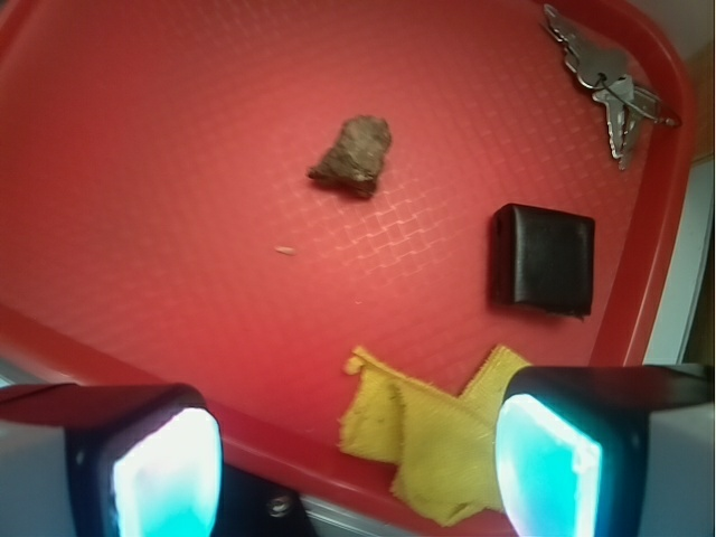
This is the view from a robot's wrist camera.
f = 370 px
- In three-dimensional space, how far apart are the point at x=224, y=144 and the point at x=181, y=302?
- ~8.1 centimeters
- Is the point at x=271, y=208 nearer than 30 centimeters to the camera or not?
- yes
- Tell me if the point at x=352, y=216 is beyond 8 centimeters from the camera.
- yes
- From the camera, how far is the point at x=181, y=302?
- ~17.8 centimeters
